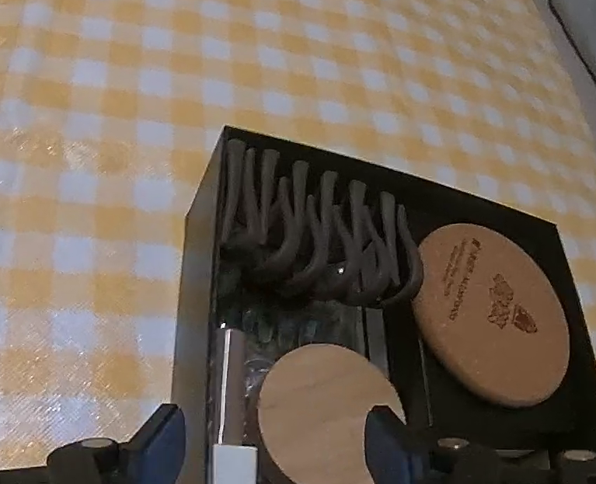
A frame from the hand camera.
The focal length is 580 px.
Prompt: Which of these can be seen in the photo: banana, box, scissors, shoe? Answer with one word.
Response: Box

Prompt: How far apart, point to point, are the wooden-lidded jar at (326, 420) and the spot at (70, 116)? No need to be exact. Don't use digits.
Response: Twenty centimetres.

Prompt: How far is the spot at (70, 116) from me, looking through this camera? No need to be exact. Don't use digits.
Response: Twenty-nine centimetres.

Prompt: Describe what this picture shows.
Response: An open black box holding a dark claw clip, a round cork piece with printing and other small items sits on a yellow and white checked tablecloth, with parts of a gripper at the bottom edge.

Prompt: i need the depth for the wooden-lidded jar at (326, 420)
No need to be exact. Don't use digits.
Response: Twenty-two centimetres.

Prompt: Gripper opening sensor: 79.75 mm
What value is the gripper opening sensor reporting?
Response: 79.75 mm

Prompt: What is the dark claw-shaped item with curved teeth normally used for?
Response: It is normally used to clip and hold hair in place.

